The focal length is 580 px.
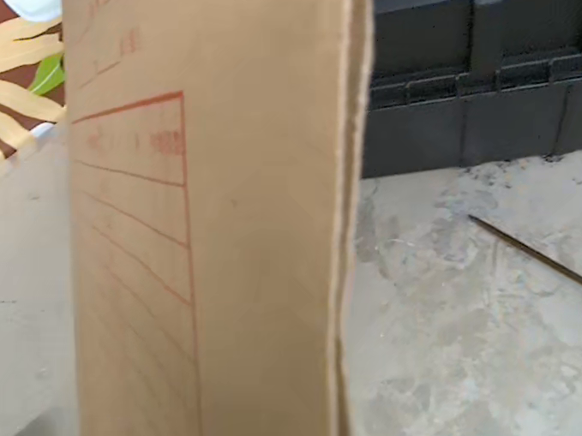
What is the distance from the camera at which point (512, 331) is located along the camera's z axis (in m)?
0.421

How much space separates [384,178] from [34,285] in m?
0.320

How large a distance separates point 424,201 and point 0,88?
44.3 centimetres

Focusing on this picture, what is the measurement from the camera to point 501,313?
428 millimetres

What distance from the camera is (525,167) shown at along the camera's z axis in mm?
488

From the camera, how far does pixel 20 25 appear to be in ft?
1.812

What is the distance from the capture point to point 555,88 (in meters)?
0.416

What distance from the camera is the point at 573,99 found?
0.427 metres

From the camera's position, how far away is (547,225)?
45.8 cm

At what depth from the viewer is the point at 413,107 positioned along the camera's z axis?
42.1 centimetres

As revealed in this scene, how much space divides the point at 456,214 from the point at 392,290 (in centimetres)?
8.1

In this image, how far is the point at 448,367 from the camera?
0.414 m

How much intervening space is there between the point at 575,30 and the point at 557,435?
235 millimetres

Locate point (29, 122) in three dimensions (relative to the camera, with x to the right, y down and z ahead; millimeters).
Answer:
(-301, -104, 622)

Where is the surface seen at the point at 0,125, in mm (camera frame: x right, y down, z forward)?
(-324, -97, 600)

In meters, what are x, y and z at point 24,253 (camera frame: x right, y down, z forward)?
(-0.252, 0.030, 0.523)
